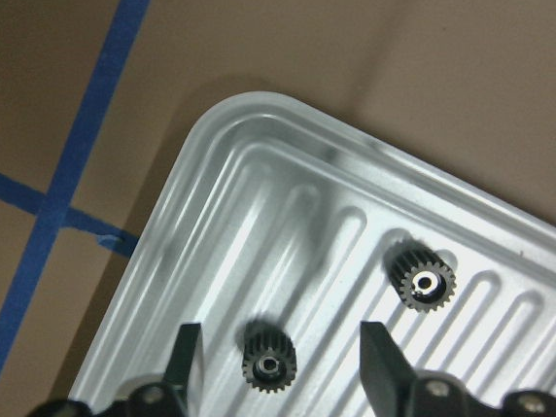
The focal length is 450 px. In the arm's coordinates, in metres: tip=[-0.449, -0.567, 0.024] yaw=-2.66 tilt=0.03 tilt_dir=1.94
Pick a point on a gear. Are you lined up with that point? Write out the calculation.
Gear: pixel (269, 359)
Where the gripper would land: (276, 316)
Error right in the picture ~ -0.004 m
Error up in the picture ~ -0.016 m
Picture right, in the arm's axes = (cos(yaw), sin(yaw)) = (cos(-2.66), sin(-2.66)) = (-0.886, -0.463)
Picture up, in the arm's axes = (-sin(yaw), cos(yaw)) = (0.463, -0.886)
Move = error right * picture right + error up * picture up = -0.004 * (-0.886, -0.463) + (-0.016) * (0.463, -0.886) = (-0.004, 0.016) m
Target = tip + move = (-0.449, -0.567) + (-0.004, 0.016) = (-0.453, -0.551) m
Length of the move = sqrt((-0.004)**2 + 0.016**2) = 0.016 m
Lined up (within 0.02 m)? 0.016 < 0.02, so yes
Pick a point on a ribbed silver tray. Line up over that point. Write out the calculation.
Ribbed silver tray: pixel (282, 208)
Where the gripper would land: (276, 316)
Error right in the picture ~ 0.002 m
Error up in the picture ~ 0.045 m
Picture right, in the arm's axes = (cos(yaw), sin(yaw)) = (cos(-2.66), sin(-2.66)) = (-0.886, -0.463)
Picture up, in the arm's axes = (-sin(yaw), cos(yaw)) = (0.463, -0.886)
Move = error right * picture right + error up * picture up = 0.002 * (-0.886, -0.463) + 0.045 * (0.463, -0.886) = (0.019, -0.041) m
Target = tip + move = (-0.449, -0.567) + (0.019, -0.041) = (-0.430, -0.608) m
Length of the move = sqrt(0.019**2 + (-0.041)**2) = 0.045 m
Lined up before moving (within 0.02 m)? 0.045 >= 0.02, so no
